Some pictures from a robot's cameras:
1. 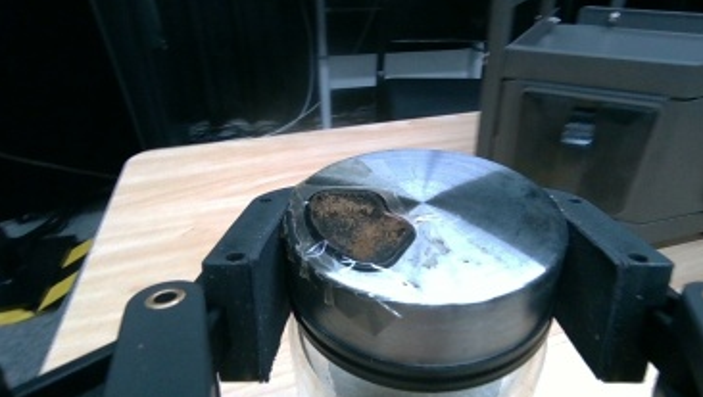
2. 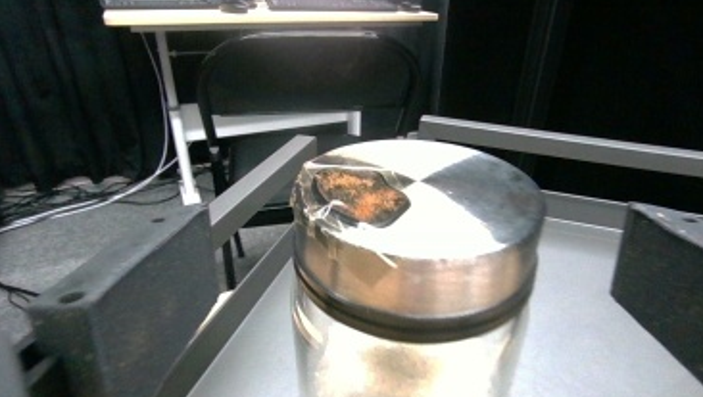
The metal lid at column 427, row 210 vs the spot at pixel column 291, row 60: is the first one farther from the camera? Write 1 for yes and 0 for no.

0

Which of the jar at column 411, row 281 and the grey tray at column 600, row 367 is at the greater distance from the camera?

The grey tray is further away.

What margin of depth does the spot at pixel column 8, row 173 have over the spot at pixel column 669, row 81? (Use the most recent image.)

Looks like 791 millimetres.

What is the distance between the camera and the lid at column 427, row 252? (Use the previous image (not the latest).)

The depth is 71 millimetres.

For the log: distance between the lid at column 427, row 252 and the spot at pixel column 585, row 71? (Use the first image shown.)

Estimated: 216 millimetres.

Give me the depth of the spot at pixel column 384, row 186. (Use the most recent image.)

95 millimetres.

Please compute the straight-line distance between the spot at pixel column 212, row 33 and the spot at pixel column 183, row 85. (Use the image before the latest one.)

293 millimetres

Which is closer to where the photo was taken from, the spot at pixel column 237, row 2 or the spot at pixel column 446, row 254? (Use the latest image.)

I'd say the spot at pixel column 446, row 254.

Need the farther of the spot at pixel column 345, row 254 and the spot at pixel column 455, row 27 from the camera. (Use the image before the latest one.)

The spot at pixel column 455, row 27.

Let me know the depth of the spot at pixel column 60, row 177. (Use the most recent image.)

That's 1875 millimetres.

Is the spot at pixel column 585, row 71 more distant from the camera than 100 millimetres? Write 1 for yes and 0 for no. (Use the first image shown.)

1

